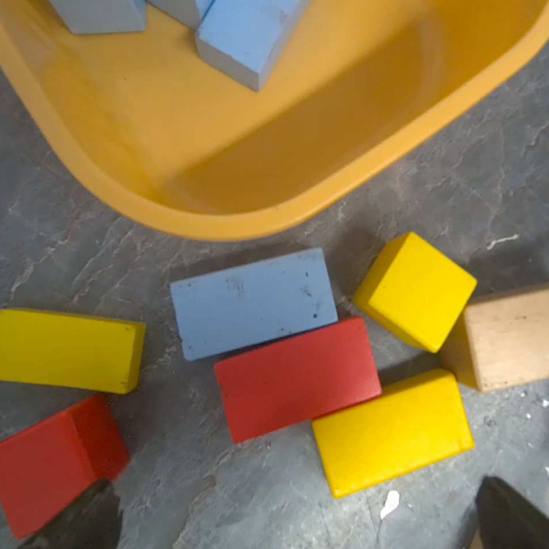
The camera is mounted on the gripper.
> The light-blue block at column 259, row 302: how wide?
Just about 28 mm.
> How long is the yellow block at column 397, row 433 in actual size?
Maybe 58 mm.
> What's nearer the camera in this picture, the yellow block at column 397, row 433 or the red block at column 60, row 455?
The red block is closer.
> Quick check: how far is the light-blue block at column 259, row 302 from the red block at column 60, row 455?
It comes to 80 mm.
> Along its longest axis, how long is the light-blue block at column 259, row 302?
I'd guess 59 mm.
